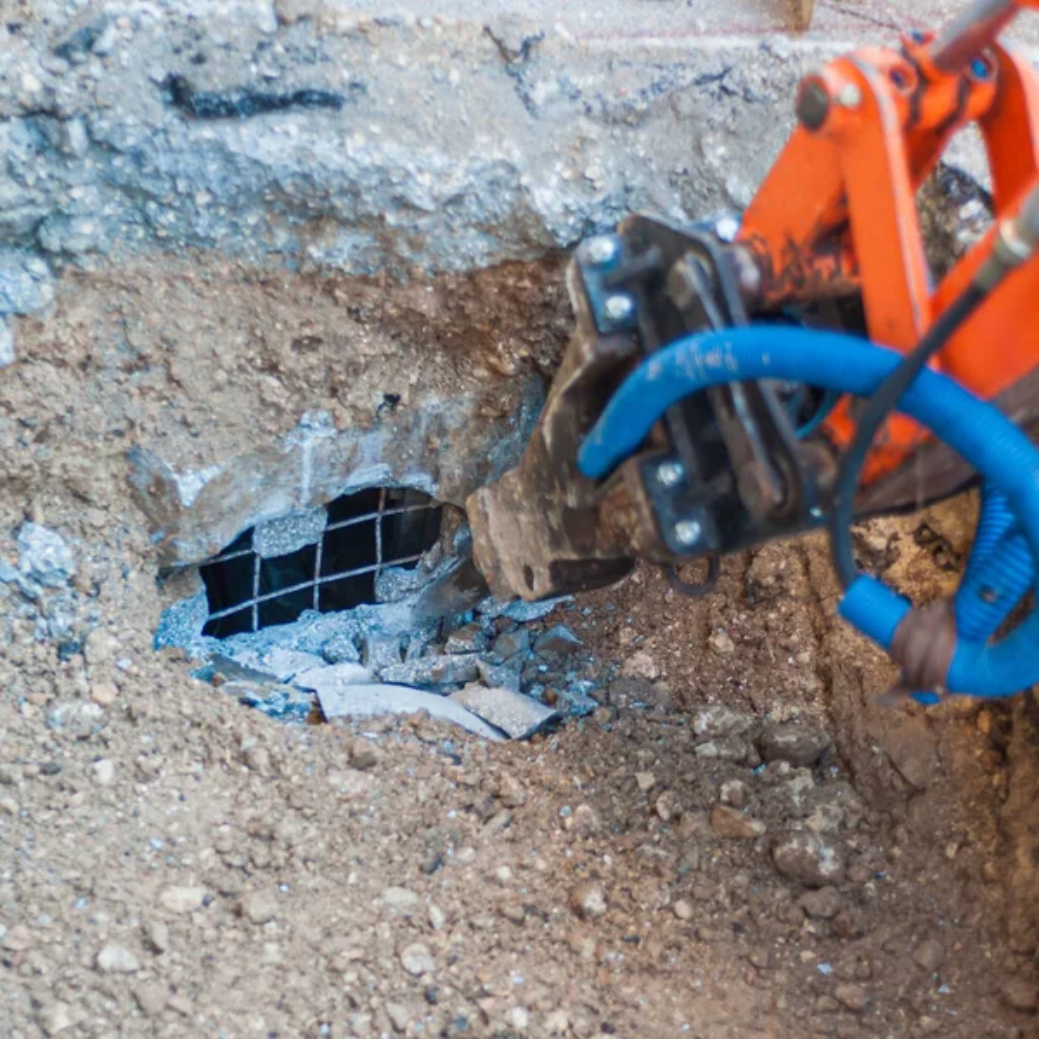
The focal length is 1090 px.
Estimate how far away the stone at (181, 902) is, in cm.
163.1
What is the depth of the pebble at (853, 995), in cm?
162.8
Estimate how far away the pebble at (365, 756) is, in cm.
192.4
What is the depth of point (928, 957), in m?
1.682
